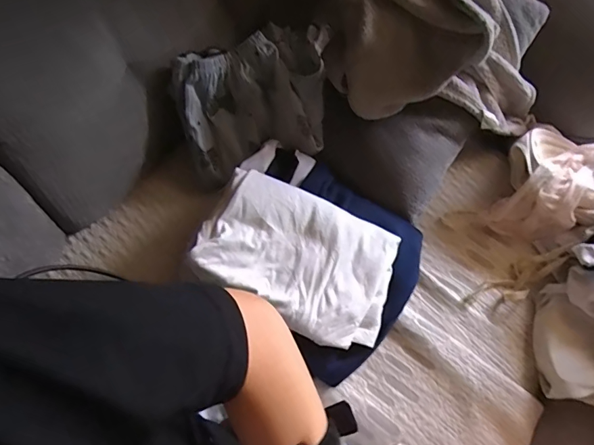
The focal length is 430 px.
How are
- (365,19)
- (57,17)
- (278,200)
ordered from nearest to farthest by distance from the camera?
(57,17) → (278,200) → (365,19)

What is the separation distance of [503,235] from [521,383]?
0.20m

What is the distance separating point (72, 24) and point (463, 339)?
551mm

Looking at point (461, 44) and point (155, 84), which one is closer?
point (461, 44)

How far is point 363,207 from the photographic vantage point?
590 millimetres

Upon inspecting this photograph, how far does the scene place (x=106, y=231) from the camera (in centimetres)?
62.5

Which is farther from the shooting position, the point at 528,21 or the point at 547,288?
the point at 528,21

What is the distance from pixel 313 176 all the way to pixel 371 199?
105mm

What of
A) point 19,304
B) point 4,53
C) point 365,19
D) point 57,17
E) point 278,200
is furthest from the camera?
point 365,19

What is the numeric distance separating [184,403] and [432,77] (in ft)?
1.67

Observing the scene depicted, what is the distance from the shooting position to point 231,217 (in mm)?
504

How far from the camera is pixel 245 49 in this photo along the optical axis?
0.59 m

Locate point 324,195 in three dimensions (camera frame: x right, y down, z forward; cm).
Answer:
(3.8, -3.7, 58.7)

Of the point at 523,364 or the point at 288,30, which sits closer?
the point at 523,364

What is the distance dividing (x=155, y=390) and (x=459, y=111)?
56.6cm

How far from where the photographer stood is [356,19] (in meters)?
0.59

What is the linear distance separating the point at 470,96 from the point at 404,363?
37.7 cm

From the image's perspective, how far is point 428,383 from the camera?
51.6cm

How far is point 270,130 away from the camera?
0.62 meters

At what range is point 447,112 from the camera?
60.9 cm

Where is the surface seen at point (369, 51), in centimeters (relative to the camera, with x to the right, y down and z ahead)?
(9.4, -22.3, 55.5)

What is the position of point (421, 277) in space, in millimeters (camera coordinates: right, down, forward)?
(169, 75, 579)

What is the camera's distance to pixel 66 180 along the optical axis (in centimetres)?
55.6
